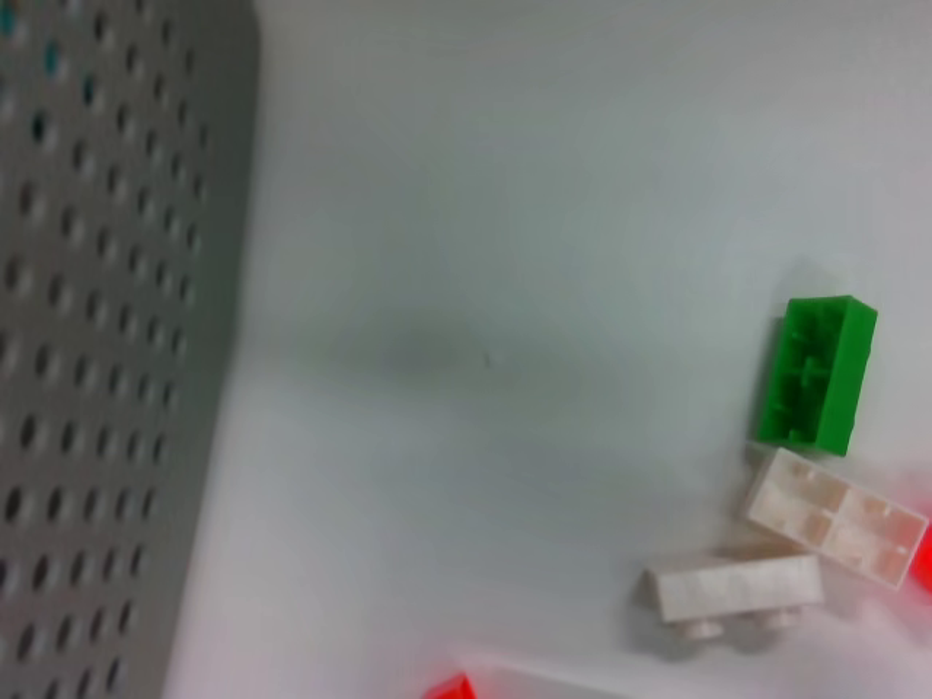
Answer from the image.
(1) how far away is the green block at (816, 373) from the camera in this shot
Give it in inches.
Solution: about 7.2 inches
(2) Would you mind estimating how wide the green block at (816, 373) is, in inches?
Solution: about 0.8 inches
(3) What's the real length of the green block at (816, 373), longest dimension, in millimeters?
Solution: about 32 millimeters
